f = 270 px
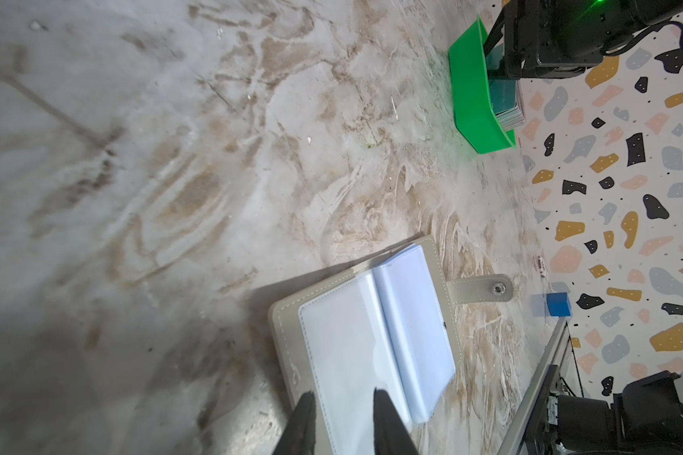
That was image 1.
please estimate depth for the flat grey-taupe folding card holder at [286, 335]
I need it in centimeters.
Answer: 11.4 centimeters
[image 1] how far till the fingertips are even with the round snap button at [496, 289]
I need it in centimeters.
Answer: 11.6 centimeters
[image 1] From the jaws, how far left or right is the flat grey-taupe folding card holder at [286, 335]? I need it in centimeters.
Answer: left by 2.3 centimeters
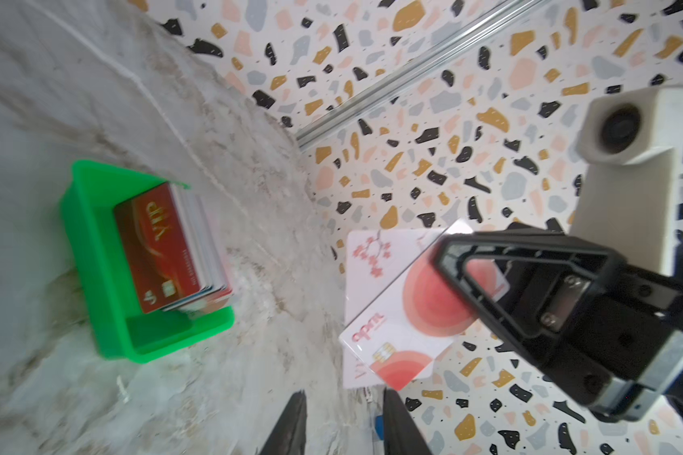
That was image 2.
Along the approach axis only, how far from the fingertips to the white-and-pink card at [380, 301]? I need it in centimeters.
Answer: 5.2 centimeters
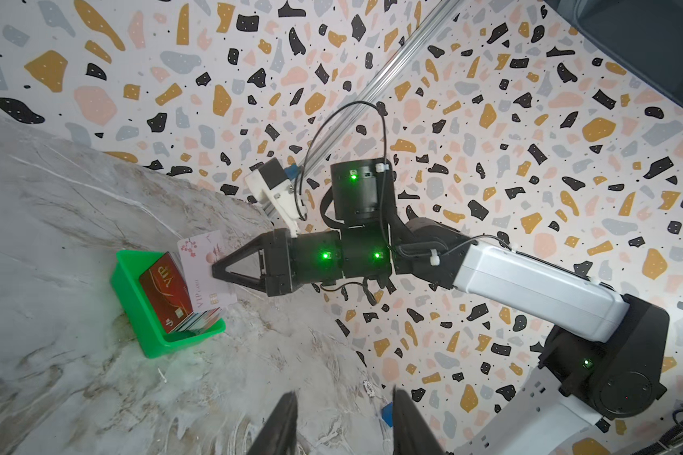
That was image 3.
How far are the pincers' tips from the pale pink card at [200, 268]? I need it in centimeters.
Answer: 31.4 centimeters
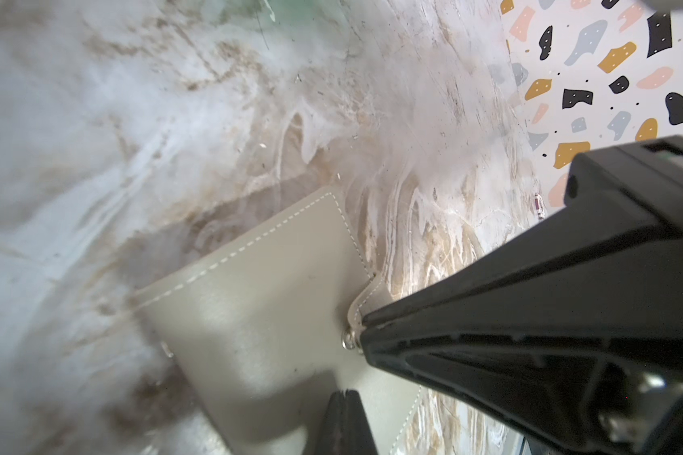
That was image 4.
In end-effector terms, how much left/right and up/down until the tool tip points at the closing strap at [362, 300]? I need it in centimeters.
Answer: right by 0.8 centimeters / up by 2.3 centimeters
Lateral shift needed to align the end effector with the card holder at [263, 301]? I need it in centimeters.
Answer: left by 2.3 centimeters
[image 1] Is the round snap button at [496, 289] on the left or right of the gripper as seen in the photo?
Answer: right
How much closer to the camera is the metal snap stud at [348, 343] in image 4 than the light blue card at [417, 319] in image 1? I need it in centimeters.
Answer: 7.8 centimeters
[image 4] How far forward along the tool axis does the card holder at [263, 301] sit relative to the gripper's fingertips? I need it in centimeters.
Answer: 0.6 centimeters
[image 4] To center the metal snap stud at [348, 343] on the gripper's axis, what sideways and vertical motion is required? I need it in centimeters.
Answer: right by 0.2 centimeters / up by 1.4 centimeters
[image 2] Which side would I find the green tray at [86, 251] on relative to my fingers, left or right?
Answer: left
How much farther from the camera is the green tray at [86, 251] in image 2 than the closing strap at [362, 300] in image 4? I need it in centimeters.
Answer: 6.8 centimeters
